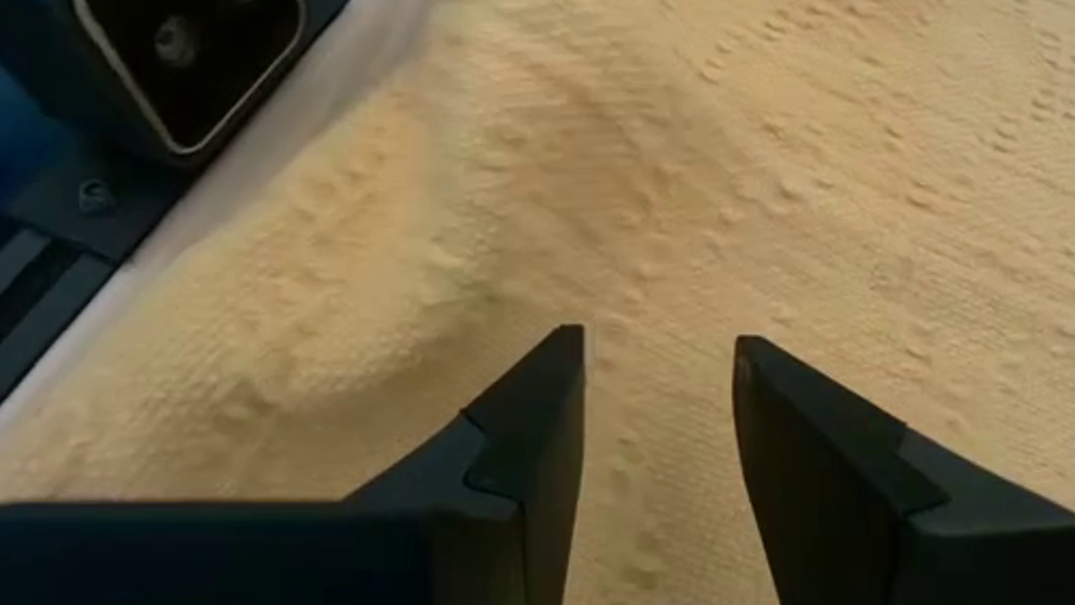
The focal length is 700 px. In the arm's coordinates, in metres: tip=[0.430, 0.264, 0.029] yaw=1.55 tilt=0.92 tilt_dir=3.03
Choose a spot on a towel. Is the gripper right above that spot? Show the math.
Towel: pixel (649, 310)
Going straight down, the gripper lands at: (633, 406)
Gap right in the image ~ 0.004 m
Gap up in the image ~ 0.020 m
Image right, in the arm's axes = (cos(yaw), sin(yaw)) = (cos(1.55), sin(1.55)) = (0.021, 1.000)
Image up, in the arm's axes = (-sin(yaw), cos(yaw)) = (-1.000, 0.021)
Move = gap right * image right + gap up * image up = 0.004 * (0.021, 1.000) + 0.020 * (-1.000, 0.021) = (-0.020, 0.004) m
New position = tip + move = (0.430, 0.264) + (-0.020, 0.004) = (0.410, 0.268) m
Distance to move = sqrt((-0.020)**2 + 0.004**2) = 0.02040 m
Lined up (within 0.02 m)? 0.02040 >= 0.02, so no
